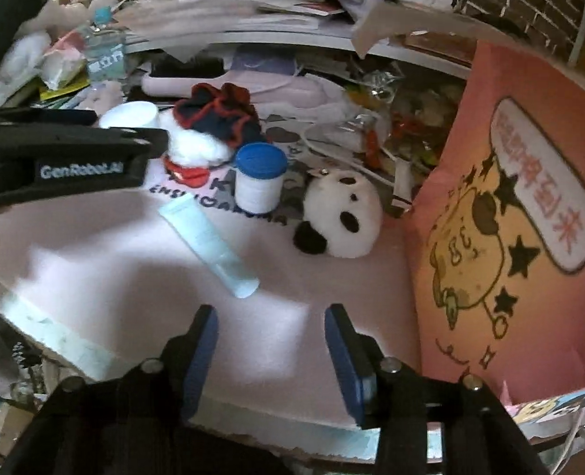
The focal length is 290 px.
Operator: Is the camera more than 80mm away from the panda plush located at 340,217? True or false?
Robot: True
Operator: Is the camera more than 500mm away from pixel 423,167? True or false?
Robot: False
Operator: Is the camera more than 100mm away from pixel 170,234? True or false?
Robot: True
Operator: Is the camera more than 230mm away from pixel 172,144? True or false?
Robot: False
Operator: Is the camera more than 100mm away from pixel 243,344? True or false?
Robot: True
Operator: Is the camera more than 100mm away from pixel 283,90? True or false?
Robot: True
